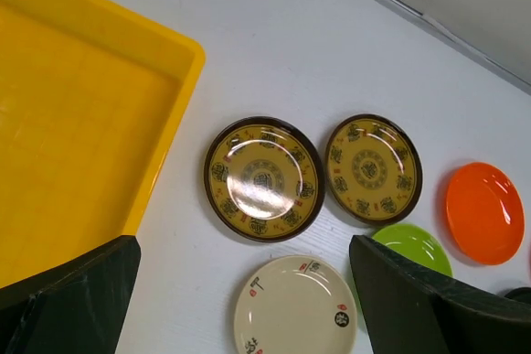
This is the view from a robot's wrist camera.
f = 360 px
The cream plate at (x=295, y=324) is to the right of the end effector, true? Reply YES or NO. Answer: YES
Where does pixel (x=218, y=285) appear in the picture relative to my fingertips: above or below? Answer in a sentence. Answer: Pixel (x=218, y=285) appears below the fingertips in the picture.
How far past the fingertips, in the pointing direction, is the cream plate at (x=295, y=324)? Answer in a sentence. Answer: Only counting the approach direction, the cream plate at (x=295, y=324) is forward of the fingertip plane by 2.8 inches.
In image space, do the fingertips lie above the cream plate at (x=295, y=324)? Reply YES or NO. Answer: YES.
